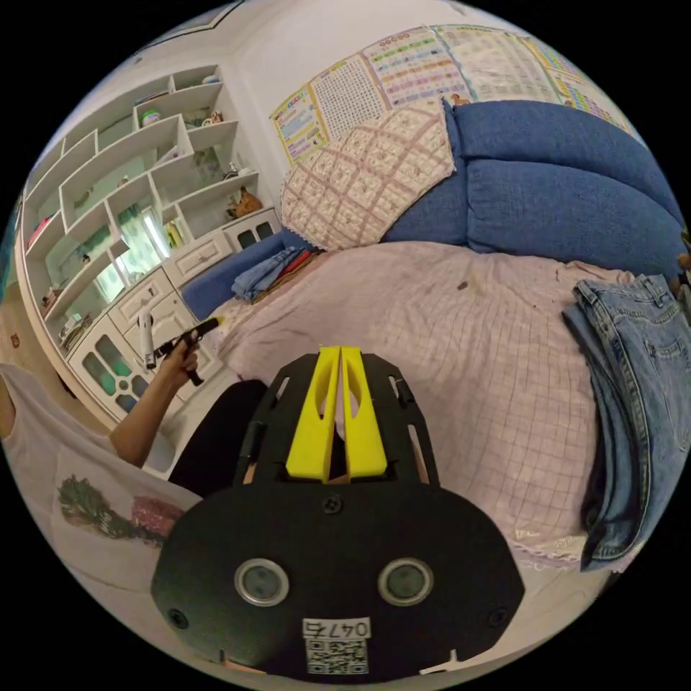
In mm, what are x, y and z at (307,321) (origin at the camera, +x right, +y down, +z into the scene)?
(-135, -105, 650)

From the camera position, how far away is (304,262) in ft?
3.900

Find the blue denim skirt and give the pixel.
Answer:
[637, 402]

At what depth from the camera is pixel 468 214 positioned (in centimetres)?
65.7

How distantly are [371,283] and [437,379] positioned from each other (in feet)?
1.594

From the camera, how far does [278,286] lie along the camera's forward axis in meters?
1.100

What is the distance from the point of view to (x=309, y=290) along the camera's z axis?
2.771 ft

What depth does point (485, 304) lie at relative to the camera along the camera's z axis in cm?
44.2

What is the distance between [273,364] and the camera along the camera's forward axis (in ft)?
1.831

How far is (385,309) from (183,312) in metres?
1.766

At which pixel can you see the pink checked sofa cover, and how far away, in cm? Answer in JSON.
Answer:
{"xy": [447, 337], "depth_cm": 40.2}

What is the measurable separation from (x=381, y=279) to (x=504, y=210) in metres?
0.564

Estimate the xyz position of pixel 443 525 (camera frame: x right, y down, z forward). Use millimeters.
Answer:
(25, 46, 39)

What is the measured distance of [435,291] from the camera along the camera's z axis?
1.764 ft

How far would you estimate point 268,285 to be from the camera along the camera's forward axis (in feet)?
3.590

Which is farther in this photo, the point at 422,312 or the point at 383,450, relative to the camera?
the point at 422,312

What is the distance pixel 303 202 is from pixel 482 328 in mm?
1349

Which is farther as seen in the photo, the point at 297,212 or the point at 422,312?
the point at 297,212
